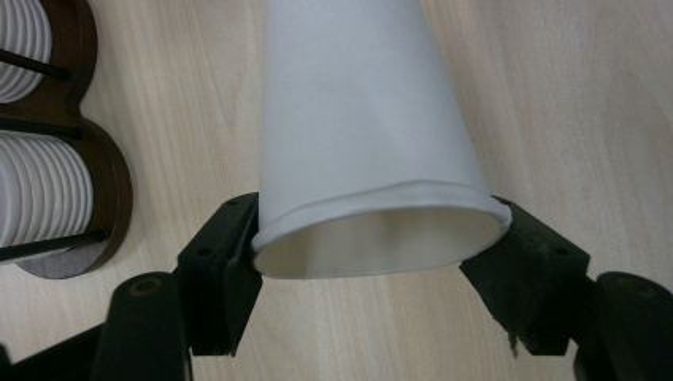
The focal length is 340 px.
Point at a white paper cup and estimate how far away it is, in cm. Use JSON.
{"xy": [376, 203], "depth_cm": 5.5}
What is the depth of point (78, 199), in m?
0.199
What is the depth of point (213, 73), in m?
0.202
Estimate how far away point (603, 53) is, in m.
0.160
